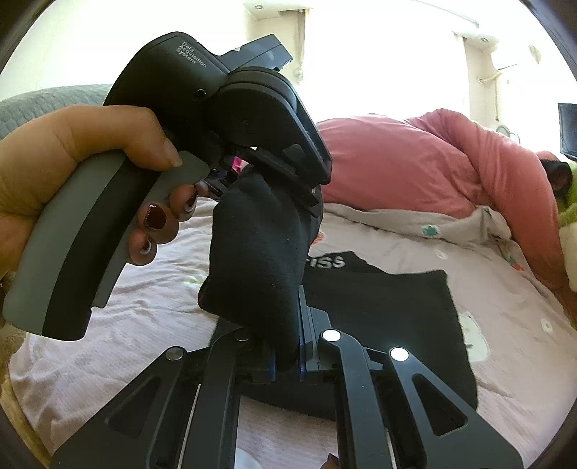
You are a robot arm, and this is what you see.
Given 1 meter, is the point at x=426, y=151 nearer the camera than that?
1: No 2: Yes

2

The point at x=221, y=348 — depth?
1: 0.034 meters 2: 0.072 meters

2

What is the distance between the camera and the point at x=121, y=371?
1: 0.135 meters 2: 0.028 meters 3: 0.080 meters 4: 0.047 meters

1

